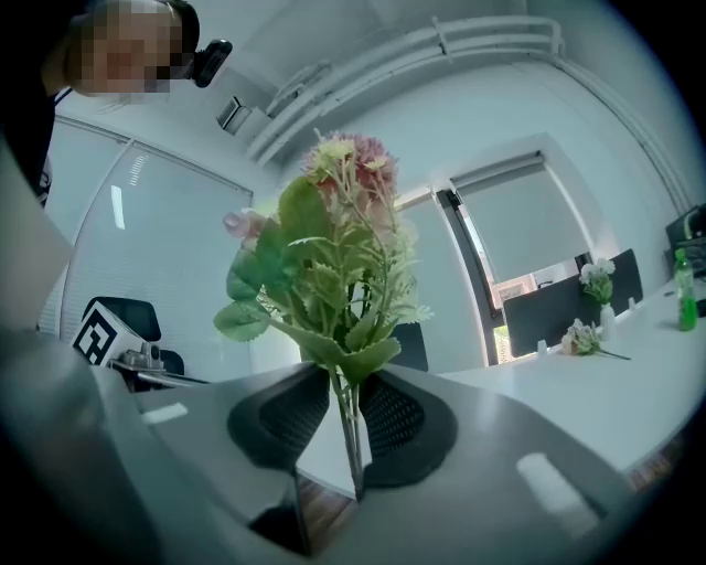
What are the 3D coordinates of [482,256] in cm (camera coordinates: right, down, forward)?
(72.4, -13.3, 77.9)

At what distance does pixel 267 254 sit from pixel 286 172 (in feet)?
6.52

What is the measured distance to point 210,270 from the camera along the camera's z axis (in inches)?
35.28

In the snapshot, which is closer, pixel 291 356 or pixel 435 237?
pixel 435 237

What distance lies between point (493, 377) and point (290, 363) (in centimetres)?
127.4

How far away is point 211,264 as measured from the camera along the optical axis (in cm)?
91.3

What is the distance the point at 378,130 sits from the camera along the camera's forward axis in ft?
3.22

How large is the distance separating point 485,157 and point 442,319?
939mm

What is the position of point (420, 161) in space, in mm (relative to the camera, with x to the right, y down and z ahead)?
(396, -683, 796)

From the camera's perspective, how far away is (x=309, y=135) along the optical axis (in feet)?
4.88

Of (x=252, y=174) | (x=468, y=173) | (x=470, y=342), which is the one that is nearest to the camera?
(x=470, y=342)

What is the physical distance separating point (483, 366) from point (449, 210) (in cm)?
88.7

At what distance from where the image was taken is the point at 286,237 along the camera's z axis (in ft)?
0.27

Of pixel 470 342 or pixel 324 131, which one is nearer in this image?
pixel 470 342

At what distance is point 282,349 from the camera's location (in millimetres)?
1173

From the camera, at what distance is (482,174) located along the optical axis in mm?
729

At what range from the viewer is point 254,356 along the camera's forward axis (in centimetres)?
97.5
